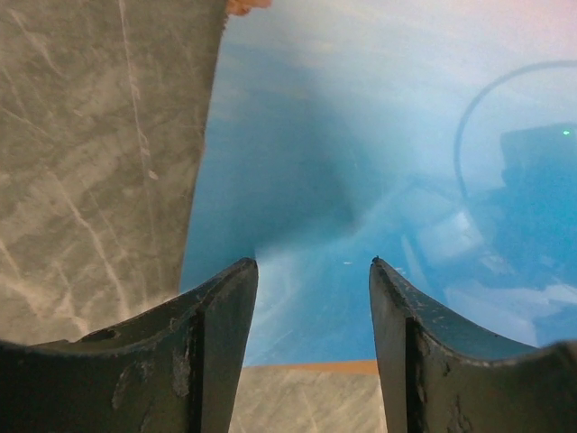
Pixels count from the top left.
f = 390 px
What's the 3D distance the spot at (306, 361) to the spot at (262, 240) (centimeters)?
6.9 cm
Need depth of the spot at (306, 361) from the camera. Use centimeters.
18.2 cm
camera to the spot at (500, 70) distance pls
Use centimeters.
15.7 cm
